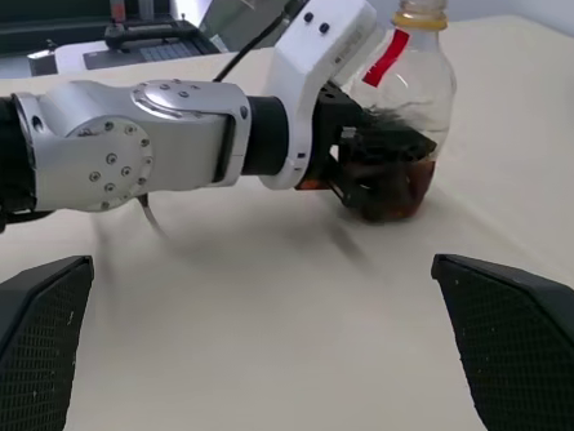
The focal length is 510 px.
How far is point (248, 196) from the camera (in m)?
0.364
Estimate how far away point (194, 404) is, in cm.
23.5
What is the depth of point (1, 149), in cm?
23.6
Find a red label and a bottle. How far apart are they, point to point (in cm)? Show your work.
Red label: at (401, 36), depth ~ 31.6 cm
Bottle: at (404, 87), depth ~ 31.8 cm
Offset in the image plane ~ 3.1 cm
Depth offset = 31.8 - 31.6 = 0.2 cm
Distance = sqrt(offset in the image plane**2 + depth offset**2) = sqrt(3.1**2 + 0.2**2) = 3.1 cm
